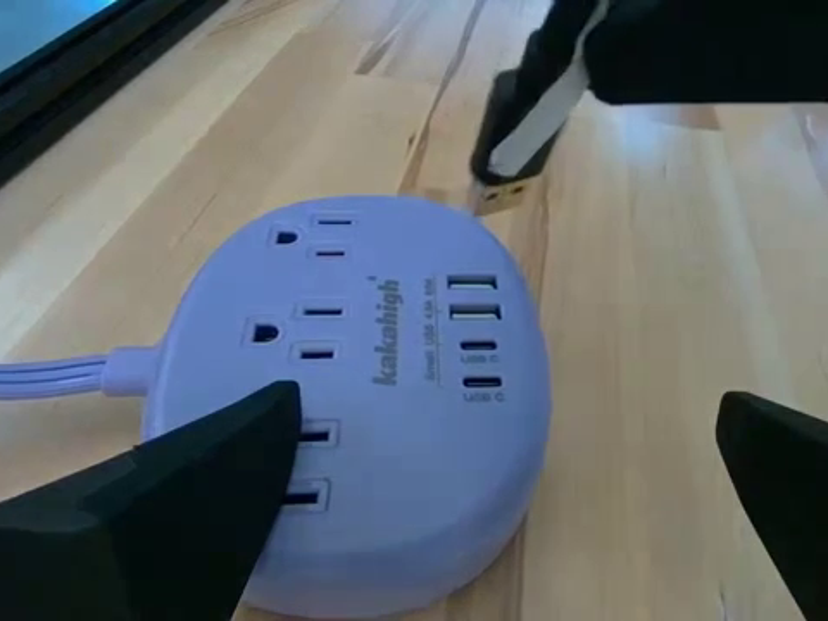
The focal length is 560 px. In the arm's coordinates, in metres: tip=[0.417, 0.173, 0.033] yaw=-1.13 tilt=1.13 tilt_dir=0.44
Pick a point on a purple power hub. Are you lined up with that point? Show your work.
Purple power hub: pixel (359, 299)
Where the gripper would land if lowered straight down: (511, 426)
Offset right in the image: about -0.034 m
Offset up in the image: about 0.033 m
Image right, in the arm's axes = (cos(yaw), sin(yaw)) = (cos(-1.13), sin(-1.13)) = (0.427, -0.904)
Image up, in the arm's axes = (-sin(yaw), cos(yaw)) = (0.904, 0.427)
Move = offset right * image right + offset up * image up = -0.034 * (0.427, -0.904) + 0.033 * (0.904, 0.427) = (0.015, 0.045) m
Target = tip + move = (0.417, 0.173) + (0.015, 0.045) = (0.432, 0.218) m
Length of the move = sqrt(0.015^2 + 0.045^2) = 0.047 m
Lined up (within 0.02 m)? 0.047 >= 0.02, so no
